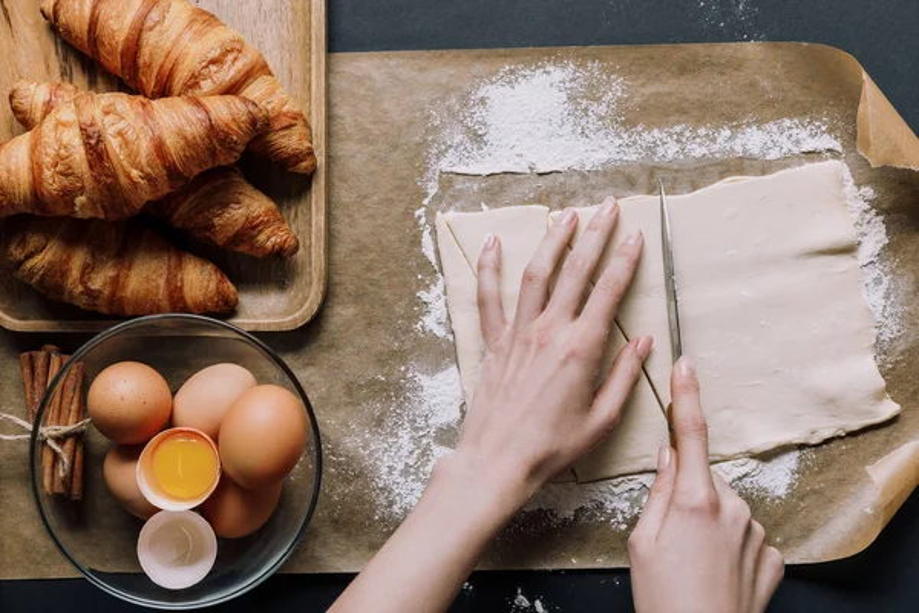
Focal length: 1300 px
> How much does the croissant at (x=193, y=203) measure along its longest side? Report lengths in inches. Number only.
7.1
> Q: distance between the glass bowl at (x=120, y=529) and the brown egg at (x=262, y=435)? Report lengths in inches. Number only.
5.0
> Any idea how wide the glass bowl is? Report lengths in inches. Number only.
6.3
